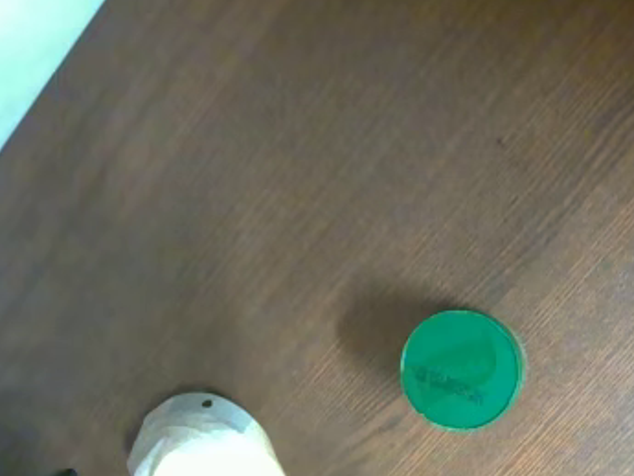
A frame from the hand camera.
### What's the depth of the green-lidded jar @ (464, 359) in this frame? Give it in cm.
32.7 cm

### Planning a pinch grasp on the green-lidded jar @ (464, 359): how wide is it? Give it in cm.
6.8 cm

